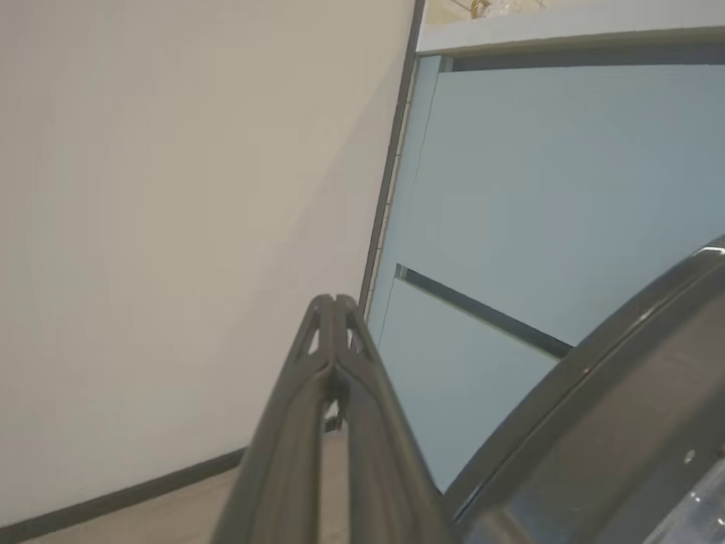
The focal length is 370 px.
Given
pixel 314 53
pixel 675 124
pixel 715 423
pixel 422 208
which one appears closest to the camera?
pixel 715 423

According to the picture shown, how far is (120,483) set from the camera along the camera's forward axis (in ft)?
2.340

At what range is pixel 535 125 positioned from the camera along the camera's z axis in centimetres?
54.4

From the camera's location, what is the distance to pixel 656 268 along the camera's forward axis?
45.0 centimetres

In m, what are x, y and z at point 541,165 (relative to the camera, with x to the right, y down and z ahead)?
(0.260, -0.155, 0.544)

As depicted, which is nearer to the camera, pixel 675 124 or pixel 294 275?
pixel 675 124

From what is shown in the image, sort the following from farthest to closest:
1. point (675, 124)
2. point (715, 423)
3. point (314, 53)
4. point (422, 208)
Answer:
1. point (422, 208)
2. point (314, 53)
3. point (675, 124)
4. point (715, 423)

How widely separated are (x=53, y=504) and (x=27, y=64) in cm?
75.4

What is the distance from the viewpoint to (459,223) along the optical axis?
2.210 ft

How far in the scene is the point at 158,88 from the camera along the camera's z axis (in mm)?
497

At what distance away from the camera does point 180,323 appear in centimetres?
67.2

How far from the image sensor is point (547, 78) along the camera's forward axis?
520 mm

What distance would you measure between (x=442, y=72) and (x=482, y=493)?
690 mm

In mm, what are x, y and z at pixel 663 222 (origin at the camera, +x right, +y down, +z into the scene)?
(353, -58, 439)

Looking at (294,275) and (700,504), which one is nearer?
(700,504)

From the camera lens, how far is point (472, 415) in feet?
2.275

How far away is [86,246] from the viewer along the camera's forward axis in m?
0.523

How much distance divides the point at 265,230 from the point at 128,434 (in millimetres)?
473

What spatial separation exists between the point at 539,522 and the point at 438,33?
28.42 inches

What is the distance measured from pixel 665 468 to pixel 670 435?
0.014 metres

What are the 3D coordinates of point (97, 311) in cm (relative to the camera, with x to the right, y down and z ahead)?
(-42.7, 6.5, 57.1)

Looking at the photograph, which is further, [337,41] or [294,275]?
[294,275]

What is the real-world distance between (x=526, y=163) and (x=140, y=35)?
572mm
